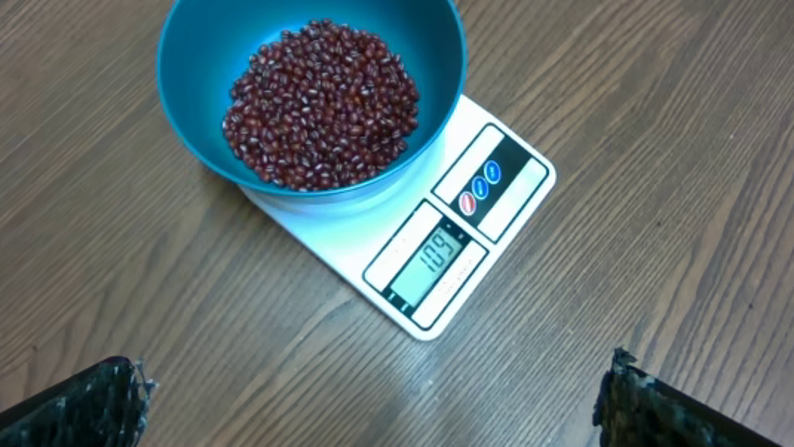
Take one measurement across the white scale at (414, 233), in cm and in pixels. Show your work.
True size ≈ 15.0 cm
Edges: (334, 269), (473, 103)
Apparent size = sqrt((473 - 334)^2 + (269 - 103)^2) = 217 px
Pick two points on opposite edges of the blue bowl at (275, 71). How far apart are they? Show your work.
True size ≈ 16.4 cm
Edges: (158, 71), (465, 71)
Apparent size = 465 - 158 = 307 px
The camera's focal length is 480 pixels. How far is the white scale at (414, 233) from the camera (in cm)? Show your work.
Distance from the camera = focal length * true size / apparent size = 480 * 15.0 / 217 = 33.2 cm
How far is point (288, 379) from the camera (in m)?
0.307
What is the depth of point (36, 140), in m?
0.357
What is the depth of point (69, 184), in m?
0.347
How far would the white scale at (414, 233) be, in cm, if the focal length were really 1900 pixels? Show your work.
Distance from the camera = focal length * true size / apparent size = 1900 * 15.0 / 217 = 131.3 cm
